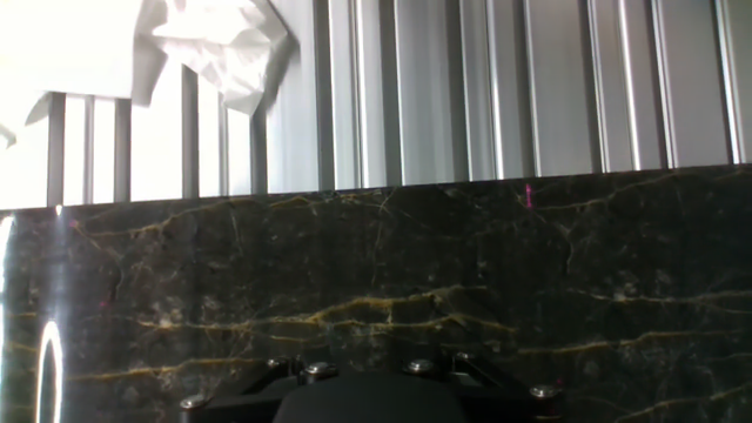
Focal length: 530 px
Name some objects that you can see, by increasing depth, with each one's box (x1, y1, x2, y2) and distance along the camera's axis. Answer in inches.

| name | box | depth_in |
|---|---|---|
| white paper sheet | [150, 0, 287, 115] | 12.0 |
| crumpled white paper | [0, 0, 287, 133] | 12.1 |

